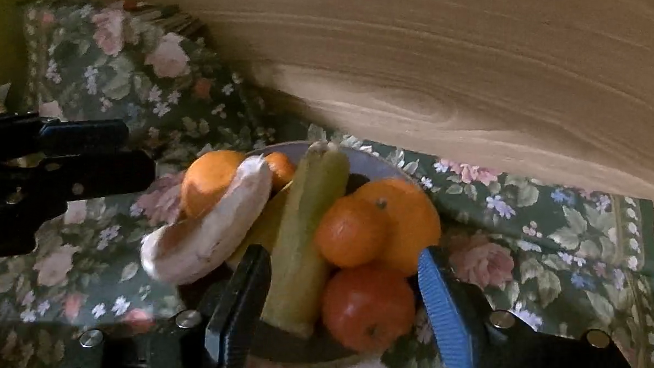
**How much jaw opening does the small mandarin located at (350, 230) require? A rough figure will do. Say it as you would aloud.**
Four centimetres

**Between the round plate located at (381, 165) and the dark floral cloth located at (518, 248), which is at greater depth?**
The round plate

